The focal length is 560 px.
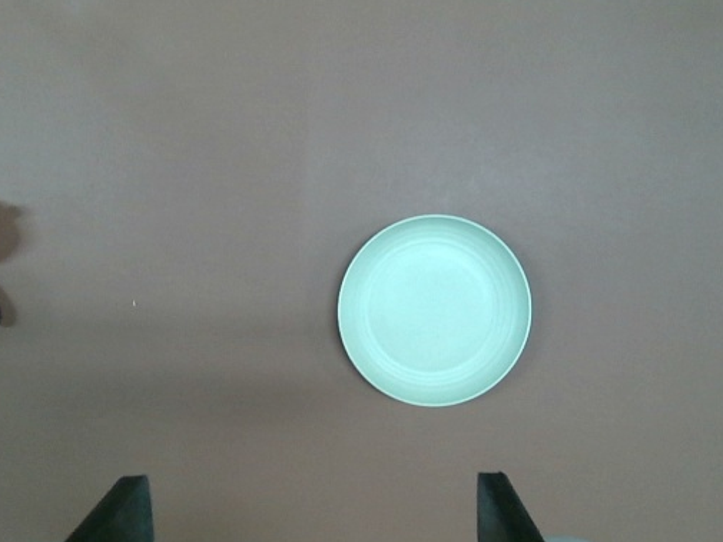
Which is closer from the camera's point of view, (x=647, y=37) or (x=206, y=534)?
(x=647, y=37)

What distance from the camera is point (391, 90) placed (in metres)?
0.655

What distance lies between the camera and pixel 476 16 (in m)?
0.648

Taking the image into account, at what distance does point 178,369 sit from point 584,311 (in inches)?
19.72

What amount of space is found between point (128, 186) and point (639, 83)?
0.617 m

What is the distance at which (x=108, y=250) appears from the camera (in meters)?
0.674

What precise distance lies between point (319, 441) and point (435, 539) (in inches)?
7.58

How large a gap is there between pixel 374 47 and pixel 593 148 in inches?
11.10

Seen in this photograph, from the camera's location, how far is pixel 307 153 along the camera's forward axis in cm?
66.1

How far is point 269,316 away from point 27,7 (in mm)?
471

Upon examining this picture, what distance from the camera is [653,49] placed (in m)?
0.646

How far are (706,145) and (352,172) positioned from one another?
1.358ft

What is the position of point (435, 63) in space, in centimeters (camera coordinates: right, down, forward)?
(8.7, -24.2, 65.2)

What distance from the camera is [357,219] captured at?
665 mm

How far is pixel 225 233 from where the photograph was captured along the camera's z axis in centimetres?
66.9

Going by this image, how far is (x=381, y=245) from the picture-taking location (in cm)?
65.5

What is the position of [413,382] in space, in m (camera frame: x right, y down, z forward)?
(0.061, 0.134, 0.663)

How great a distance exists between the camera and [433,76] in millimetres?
653

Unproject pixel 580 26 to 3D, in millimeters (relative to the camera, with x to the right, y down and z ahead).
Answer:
(253, -283, 646)
